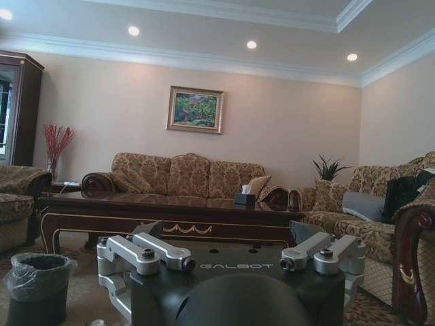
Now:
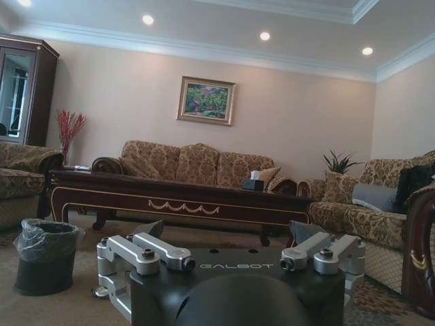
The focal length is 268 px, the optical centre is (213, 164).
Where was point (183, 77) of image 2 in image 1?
[172, 87]
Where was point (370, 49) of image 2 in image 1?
[355, 56]
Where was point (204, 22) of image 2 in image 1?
[191, 33]
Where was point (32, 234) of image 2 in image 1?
[23, 272]
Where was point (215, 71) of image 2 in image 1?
[203, 80]
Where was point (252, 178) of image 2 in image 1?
[243, 192]
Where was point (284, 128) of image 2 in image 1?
[273, 134]
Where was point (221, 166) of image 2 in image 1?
[212, 175]
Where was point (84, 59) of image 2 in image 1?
[70, 71]
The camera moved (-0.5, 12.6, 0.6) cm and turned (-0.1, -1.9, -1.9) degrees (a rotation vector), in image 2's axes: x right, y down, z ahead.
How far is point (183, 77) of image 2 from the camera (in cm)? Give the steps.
Same point in image 1: (172, 87)
Lens distortion: small
Corrected for the turn = (172, 87) rotated by (0.1, 1.9, 1.9) degrees = (184, 86)
Disparity in y = 86 - 77 = 9 px, too small to triangulate
Depth ≈ 395.4 cm
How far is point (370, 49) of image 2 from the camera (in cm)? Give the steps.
Same point in image 1: (355, 56)
Lens distortion: small
Corrected for the turn = (355, 56) rotated by (0.1, 1.9, 1.9) degrees = (370, 58)
Disparity in y = 58 - 49 = 9 px, too small to triangulate
Depth ≈ 363.4 cm
